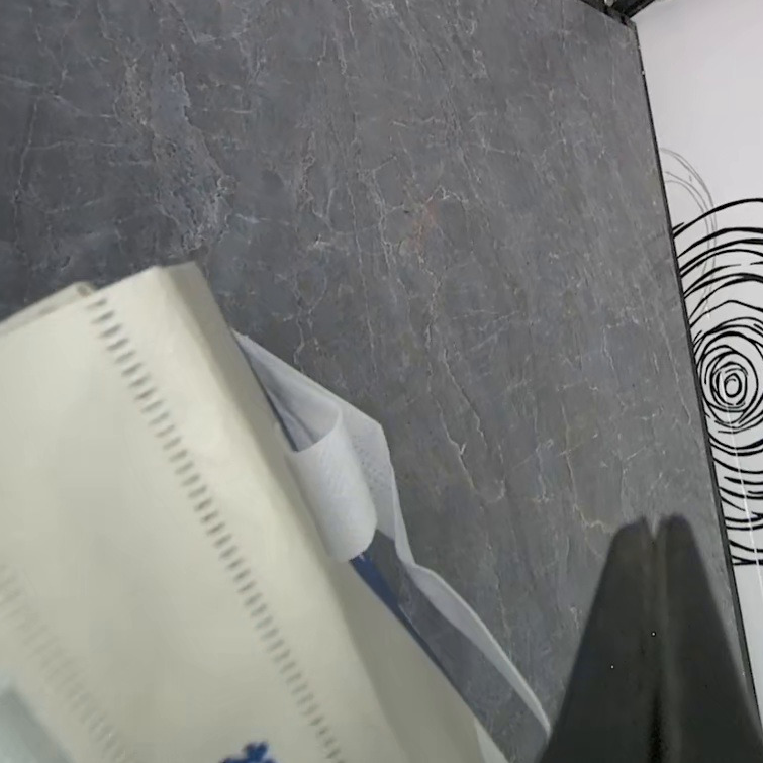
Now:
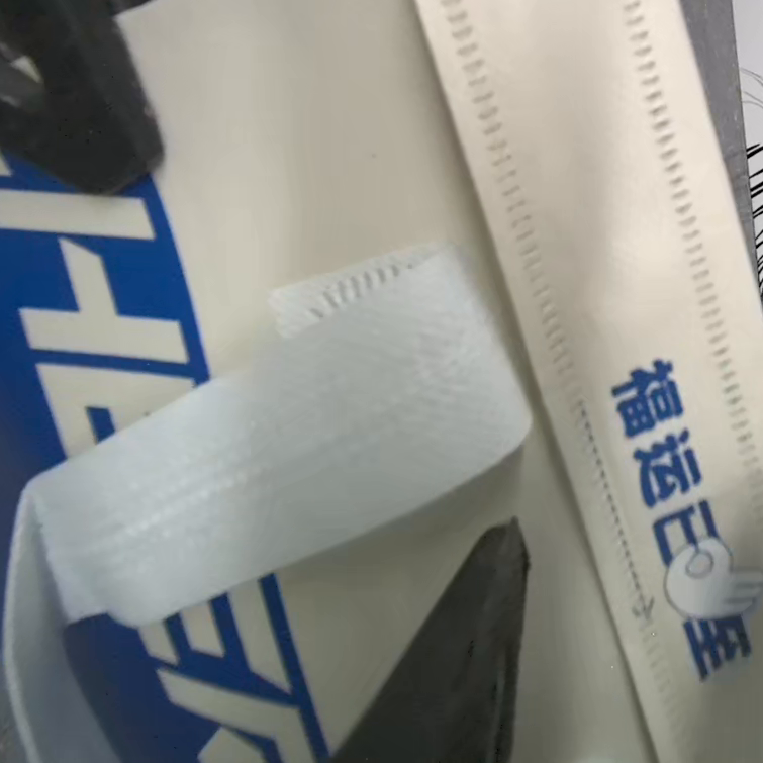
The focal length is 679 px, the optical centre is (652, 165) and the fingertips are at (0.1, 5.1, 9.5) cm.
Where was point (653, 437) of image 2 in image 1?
out of view
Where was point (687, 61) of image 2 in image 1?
[255, 459]
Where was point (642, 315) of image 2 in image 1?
[225, 706]
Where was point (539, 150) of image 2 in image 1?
[67, 601]
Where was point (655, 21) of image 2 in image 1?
[199, 449]
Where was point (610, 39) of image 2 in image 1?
[150, 476]
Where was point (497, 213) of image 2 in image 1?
[27, 672]
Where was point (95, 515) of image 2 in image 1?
out of view
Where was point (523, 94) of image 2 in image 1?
[45, 553]
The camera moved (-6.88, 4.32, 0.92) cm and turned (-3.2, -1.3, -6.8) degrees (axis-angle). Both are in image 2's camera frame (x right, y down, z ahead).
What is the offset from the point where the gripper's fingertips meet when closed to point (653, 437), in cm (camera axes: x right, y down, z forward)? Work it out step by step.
Same point in image 1: out of view, so can't triangulate
Depth by eye ~ 9.9 cm
Right of the camera ~ 0.0 cm
Down from the camera ~ 3.7 cm
From the fingertips = (right, down, depth) - fingertips = (0.0, 3.7, 9.9) - (0.1, 5.1, 9.5) = (-0.1, -1.4, 0.4) cm
Between the fingers? maybe
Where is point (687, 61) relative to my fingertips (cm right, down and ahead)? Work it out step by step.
Same point in image 1: (255, 459)
Lens distortion: small
Corrected for the turn = (255, 459) rotated by (3.2, 1.3, 6.8) degrees = (254, 365)
Shift in x = 254 - 687 = -433 px
Pixels from centre = 254 - 652 = -398 px
Depth = (focal length * move right - pixels from centre * move ahead) / shift = (679 * (-6.88) - (-398) * 0.92) / (-433) = (-4671.52 - (-366.16)) / (-433) = -4305.36 / (-433) = 9.9 cm
Right of the camera = (x - centre x) * depth / focal length = (687 - 652) * 9.9 / 679 = 0.5 cm
Down from the camera = (y - centre y) * depth / focal length = (61 - 165) * 9.9 / 679 = -1.5 cm
From the fingertips = (right, down, depth) - fingertips = (0.5, -1.5, 9.9) - (0.1, 5.1, 9.5) = (0.4, -6.6, 0.4) cm
Between the fingers? no
